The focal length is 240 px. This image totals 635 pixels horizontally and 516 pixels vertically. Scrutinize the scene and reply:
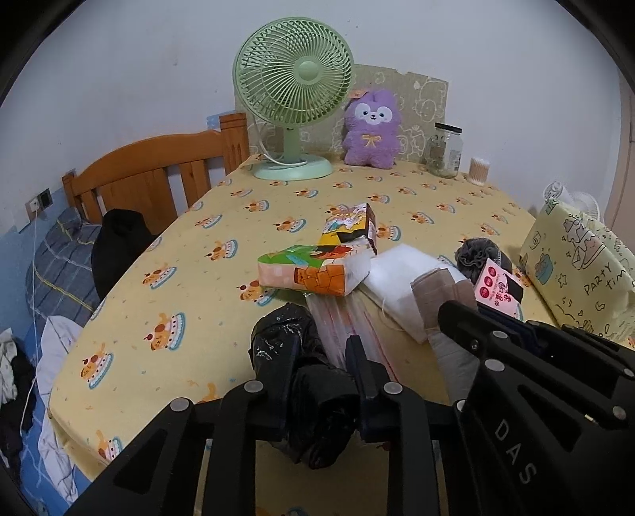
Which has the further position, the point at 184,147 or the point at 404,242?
the point at 184,147

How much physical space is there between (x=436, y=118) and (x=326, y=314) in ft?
2.266

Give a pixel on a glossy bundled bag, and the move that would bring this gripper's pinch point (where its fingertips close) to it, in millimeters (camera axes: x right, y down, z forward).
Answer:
[313,381], offset (-2, 3, -46)

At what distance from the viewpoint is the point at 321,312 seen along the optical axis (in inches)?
5.96

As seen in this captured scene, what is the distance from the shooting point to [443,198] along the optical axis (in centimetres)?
40.0

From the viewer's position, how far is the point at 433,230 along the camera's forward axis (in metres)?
0.294

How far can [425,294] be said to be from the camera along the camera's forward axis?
0.138 meters

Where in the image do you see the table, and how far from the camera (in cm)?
(190, 258), 24.0 cm

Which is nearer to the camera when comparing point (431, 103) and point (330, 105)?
point (330, 105)

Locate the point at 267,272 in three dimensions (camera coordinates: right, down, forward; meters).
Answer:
(-0.038, -0.004, 0.173)

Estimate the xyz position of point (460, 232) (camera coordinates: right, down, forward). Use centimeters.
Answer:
(19.4, -6.2, 29.5)

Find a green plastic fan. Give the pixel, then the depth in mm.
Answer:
(293, 79), 288 mm

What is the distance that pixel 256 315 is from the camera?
182 millimetres

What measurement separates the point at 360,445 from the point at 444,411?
0.212 ft

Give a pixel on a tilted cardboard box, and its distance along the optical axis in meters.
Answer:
(351,226), 0.224 meters

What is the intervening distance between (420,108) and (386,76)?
134 millimetres

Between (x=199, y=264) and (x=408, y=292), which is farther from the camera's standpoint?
(x=199, y=264)

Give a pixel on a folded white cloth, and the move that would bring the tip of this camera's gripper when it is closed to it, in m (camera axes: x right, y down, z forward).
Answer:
(401,278), offset (0.063, -0.035, 0.053)

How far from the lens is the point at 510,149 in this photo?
53.5 centimetres

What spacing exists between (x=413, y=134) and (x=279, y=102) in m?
0.436

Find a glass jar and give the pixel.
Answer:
(446, 151)

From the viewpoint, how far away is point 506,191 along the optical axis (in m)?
0.631

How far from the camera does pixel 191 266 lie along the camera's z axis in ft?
0.753
